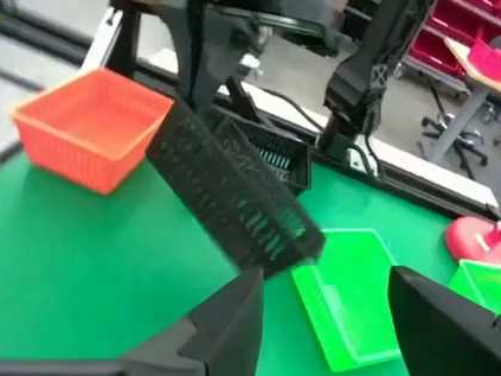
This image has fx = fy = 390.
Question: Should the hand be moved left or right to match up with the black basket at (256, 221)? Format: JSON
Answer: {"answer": "left"}

